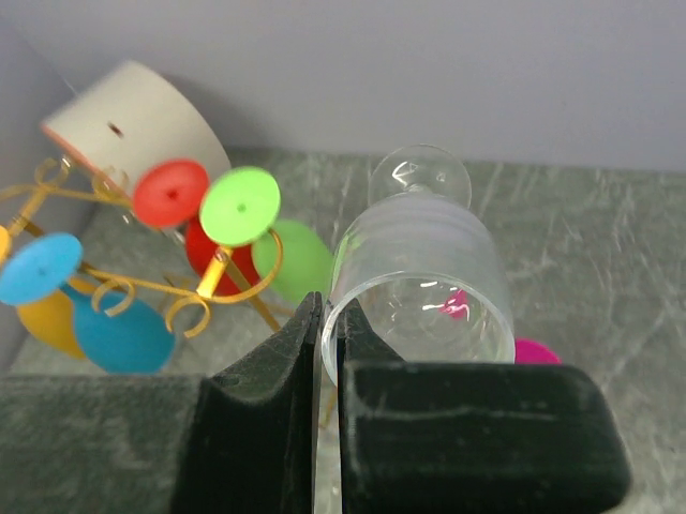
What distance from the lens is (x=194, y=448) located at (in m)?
0.030

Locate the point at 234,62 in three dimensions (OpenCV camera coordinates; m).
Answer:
(-0.189, -0.309, 0.677)

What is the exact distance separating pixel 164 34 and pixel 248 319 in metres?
0.469

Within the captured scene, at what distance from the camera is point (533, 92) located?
0.616 m

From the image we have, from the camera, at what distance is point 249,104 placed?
2.489 ft

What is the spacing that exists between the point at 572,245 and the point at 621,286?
90 mm

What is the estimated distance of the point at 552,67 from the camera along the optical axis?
0.572 m

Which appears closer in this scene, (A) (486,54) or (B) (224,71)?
(A) (486,54)

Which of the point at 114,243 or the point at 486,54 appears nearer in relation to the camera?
the point at 486,54

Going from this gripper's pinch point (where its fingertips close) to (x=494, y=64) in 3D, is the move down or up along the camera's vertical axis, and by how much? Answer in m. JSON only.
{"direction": "up", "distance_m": 0.282}

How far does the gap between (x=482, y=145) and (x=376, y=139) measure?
0.621ft

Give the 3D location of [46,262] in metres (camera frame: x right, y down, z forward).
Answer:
(-0.267, 0.008, 0.366)

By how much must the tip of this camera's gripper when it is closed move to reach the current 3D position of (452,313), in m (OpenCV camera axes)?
(0.041, 0.005, 0.006)

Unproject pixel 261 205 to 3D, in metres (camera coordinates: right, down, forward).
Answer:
(-0.078, -0.043, 0.366)

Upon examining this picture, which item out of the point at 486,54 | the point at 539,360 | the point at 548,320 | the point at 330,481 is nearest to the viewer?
the point at 330,481

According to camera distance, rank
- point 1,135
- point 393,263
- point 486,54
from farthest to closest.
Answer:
1. point 1,135
2. point 486,54
3. point 393,263

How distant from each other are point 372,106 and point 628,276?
0.482 metres

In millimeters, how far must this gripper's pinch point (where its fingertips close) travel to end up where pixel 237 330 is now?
572

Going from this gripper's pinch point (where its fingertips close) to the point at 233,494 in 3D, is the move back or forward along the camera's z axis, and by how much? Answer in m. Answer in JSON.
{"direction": "back", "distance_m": 0.112}

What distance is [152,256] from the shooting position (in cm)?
77.8

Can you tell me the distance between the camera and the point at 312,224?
0.758 metres

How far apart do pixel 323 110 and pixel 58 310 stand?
502 millimetres

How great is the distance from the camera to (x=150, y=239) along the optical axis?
797 mm

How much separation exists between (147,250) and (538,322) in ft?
2.257

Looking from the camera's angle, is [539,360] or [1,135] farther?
[1,135]

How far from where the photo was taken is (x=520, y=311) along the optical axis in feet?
2.063

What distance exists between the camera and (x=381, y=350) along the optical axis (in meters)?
0.094
